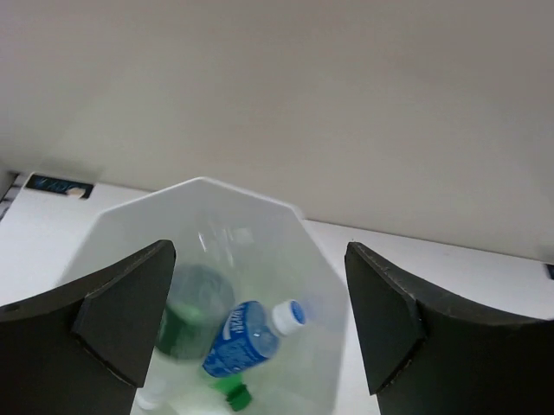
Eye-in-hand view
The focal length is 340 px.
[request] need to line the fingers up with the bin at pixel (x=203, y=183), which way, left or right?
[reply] left
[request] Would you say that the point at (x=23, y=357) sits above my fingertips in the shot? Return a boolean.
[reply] false
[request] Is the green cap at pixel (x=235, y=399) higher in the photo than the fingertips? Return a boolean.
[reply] false
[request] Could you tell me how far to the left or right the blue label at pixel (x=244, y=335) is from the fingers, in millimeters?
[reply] left by 21 millimeters
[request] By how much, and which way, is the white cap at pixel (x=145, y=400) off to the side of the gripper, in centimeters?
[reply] left by 15.9 centimeters
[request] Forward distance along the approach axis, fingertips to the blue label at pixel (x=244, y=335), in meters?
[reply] about 0.035 meters
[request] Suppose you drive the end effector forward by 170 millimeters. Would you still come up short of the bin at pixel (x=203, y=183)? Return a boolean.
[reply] false
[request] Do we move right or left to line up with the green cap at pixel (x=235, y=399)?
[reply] left
